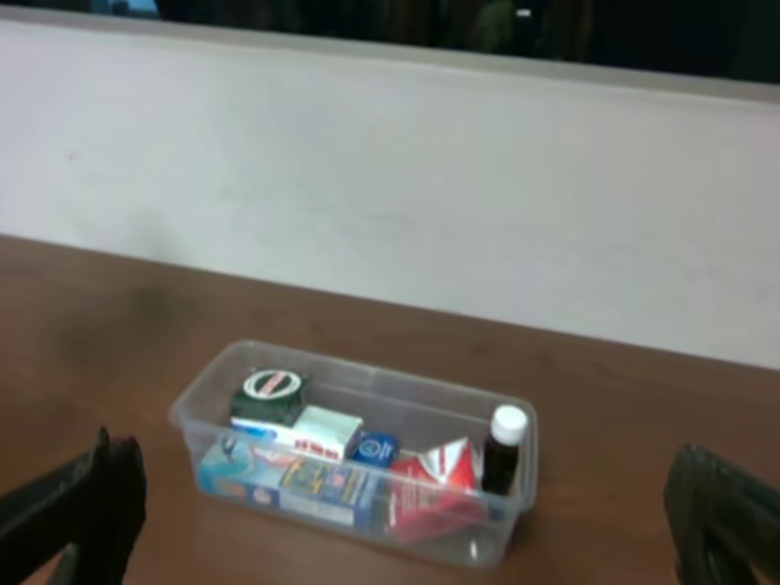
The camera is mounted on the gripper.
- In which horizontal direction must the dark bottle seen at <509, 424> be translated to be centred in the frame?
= left
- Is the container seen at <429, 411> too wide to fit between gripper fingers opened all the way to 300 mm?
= no
